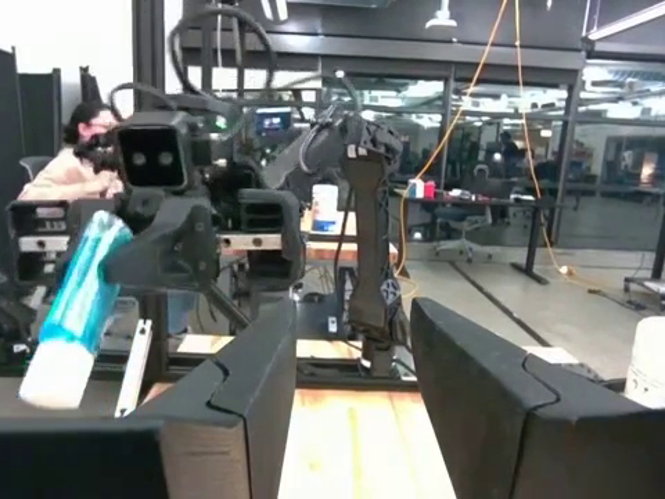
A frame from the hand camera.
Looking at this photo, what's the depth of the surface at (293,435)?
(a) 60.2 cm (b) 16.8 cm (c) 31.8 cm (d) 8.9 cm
a
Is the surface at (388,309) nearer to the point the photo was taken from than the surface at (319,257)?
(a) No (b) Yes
b
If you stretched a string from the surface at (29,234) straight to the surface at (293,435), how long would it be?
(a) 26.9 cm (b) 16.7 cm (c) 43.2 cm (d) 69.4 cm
c
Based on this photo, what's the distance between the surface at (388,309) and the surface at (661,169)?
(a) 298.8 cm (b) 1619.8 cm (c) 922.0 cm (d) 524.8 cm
d
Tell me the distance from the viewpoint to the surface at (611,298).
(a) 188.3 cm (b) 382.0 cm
b
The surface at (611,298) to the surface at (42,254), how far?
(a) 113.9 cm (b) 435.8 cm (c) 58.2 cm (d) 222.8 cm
b
